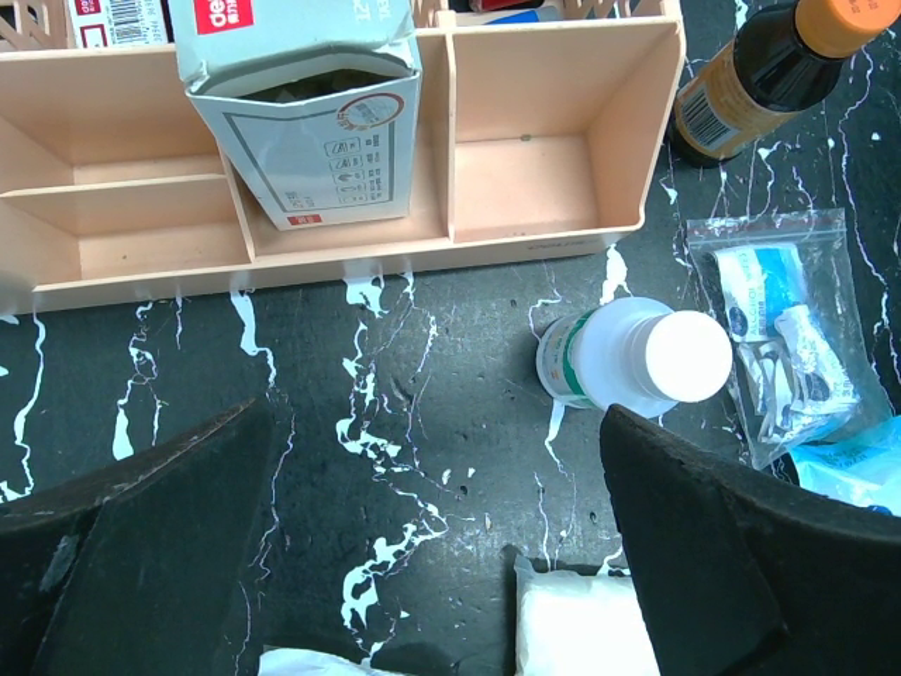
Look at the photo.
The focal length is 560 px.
Prompt: How far should you strafe to line up with the white-capped bottle at (634, 352), in inches? Reply in plain English.
Response: Should be 2.5 inches to the right.

Prompt: teleop check: sideways distance from claw to the small brown bottle at (780, 66), in inches? Reply in plain English.
Response: It comes to 5.2 inches to the right.

Prompt: Is the orange cap less than 10 inches from where the fingers end? Reply YES or NO.
Response: YES

Prompt: Tell me how far into the scene the white-capped bottle at (634, 352) sits, measured from the camera. In inches, please. Reply in plain English.
Response: Looks like 7.0 inches.

Prompt: Along the tool's pointing axis, how far past the tip is the small brown bottle at (780, 66), in inches? Reply in plain English.
Response: Around 5.4 inches forward.

